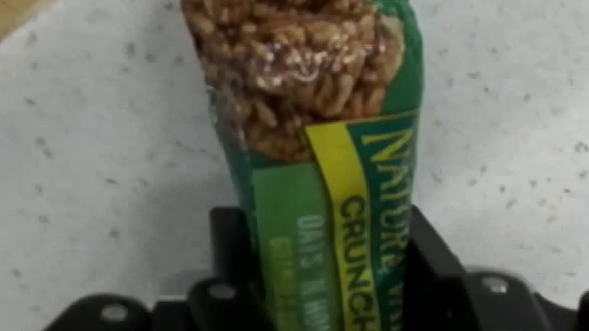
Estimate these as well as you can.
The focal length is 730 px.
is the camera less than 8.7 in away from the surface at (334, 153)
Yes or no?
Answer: Yes
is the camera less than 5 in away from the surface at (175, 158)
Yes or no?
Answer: No
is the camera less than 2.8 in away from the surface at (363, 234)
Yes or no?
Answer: No
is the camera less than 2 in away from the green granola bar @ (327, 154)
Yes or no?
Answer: No
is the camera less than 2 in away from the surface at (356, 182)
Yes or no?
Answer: No
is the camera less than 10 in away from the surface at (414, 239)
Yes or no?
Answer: Yes
